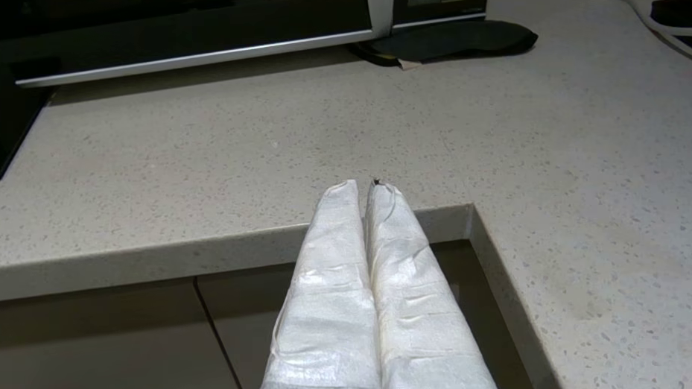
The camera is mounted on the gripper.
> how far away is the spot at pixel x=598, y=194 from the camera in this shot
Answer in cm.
I'd say 34.6cm.
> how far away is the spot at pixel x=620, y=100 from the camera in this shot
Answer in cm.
It's 42.0cm away.
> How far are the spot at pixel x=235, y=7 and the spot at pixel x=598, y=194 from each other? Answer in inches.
Close to 13.8in.
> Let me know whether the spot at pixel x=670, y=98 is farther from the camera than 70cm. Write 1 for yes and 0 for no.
0
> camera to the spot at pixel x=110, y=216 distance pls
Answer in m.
Depth: 0.364m.
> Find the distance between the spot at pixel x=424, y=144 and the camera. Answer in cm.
The camera is 39.5cm from the spot at pixel x=424, y=144.
